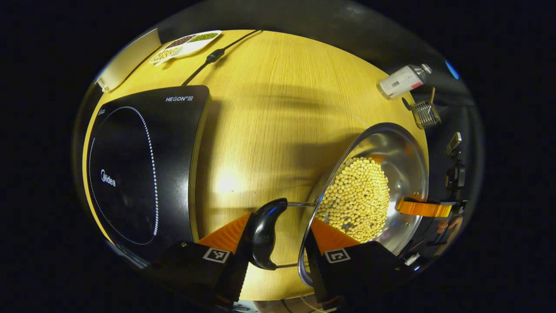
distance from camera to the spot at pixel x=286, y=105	17.3 cm
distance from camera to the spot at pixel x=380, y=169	19.0 cm
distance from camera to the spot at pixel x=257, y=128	16.2 cm
